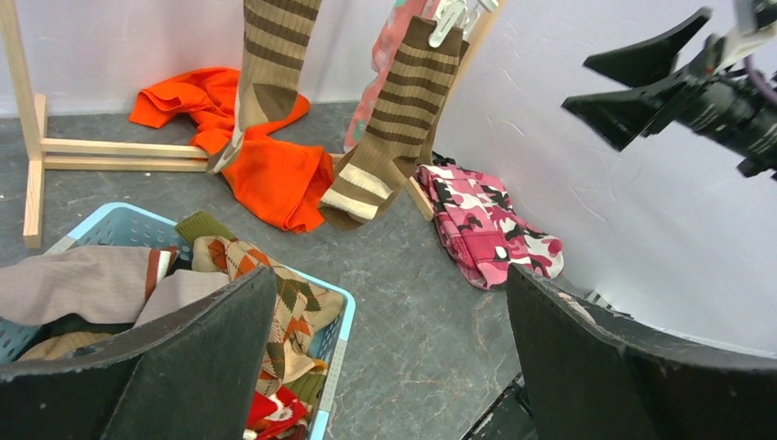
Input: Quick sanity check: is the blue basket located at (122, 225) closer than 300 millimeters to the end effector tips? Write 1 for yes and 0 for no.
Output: 0
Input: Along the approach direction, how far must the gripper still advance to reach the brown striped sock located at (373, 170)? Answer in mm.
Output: 321 millimeters
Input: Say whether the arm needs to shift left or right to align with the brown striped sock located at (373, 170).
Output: left
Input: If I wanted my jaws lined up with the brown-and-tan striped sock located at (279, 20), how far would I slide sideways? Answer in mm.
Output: left 103 millimeters
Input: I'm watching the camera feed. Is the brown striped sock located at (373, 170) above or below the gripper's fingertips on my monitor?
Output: above
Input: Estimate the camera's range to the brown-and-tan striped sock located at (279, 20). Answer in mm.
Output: 363 millimeters
